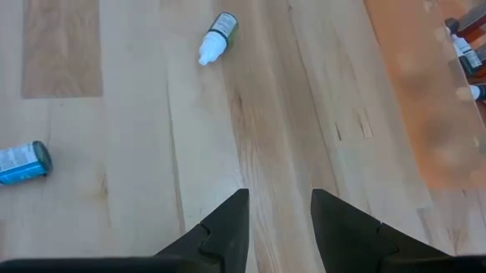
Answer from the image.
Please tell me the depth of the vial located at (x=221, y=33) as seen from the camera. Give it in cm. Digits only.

20.9

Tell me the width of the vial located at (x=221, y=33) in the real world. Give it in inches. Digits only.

0.7

